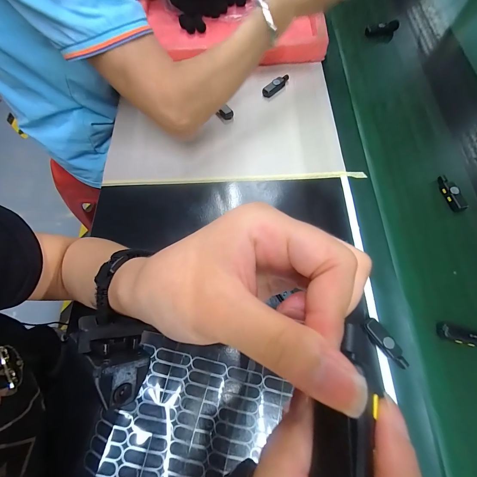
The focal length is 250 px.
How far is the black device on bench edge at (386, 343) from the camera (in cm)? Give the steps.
Edge pixels: (365, 320), (407, 368)
Physical size ≈ 7.0 cm
Apparent size = sqrt((407 - 365)^2 + (368 - 320)^2) = 64 px
Depth = focal length * physical size / apparent size = 250 * 7.0 / 64 = 27.3 cm
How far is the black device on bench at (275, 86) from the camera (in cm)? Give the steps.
Edge pixels: (262, 96), (288, 75)
Physical size ≈ 5.7 cm
Apparent size = sqrt((288 - 262)^2 + (96 - 75)^2) = 33 px
Depth = focal length * physical size / apparent size = 250 * 5.7 / 33 = 43.2 cm
